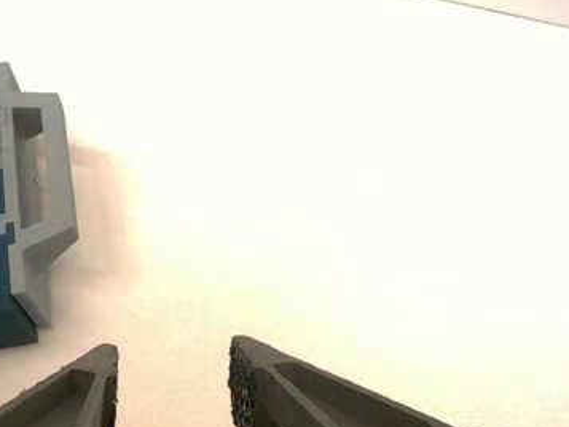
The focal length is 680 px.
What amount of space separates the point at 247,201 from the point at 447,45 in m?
0.234

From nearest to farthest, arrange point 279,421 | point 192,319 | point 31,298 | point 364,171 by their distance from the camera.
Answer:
point 279,421
point 31,298
point 192,319
point 364,171

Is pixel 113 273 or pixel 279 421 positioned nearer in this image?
pixel 279 421

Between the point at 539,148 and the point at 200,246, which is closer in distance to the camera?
the point at 200,246

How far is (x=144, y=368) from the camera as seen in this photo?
485 millimetres

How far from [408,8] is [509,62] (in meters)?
0.100

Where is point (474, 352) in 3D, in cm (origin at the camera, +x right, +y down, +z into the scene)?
(13.0, 9.9, 51.3)

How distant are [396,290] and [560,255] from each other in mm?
124

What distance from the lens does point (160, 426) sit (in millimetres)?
468

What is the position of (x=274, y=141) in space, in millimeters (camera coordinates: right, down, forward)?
(-11, -61, 584)

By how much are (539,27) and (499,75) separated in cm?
6.6

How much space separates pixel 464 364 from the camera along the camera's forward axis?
1.668 ft

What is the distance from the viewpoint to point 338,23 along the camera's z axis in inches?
25.54

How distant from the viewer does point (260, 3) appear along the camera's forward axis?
65.4cm

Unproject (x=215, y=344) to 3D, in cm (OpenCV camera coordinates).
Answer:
(-5.1, 9.7, 49.9)

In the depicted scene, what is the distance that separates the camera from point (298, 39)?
0.637 m

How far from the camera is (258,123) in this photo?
59.2 centimetres

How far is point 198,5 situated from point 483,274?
350 millimetres

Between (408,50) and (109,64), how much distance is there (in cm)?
26.6

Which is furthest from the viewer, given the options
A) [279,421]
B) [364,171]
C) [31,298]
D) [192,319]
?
[364,171]

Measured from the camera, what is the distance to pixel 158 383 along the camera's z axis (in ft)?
1.579

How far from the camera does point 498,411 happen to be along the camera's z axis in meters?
0.495

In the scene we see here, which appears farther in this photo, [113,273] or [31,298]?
[113,273]
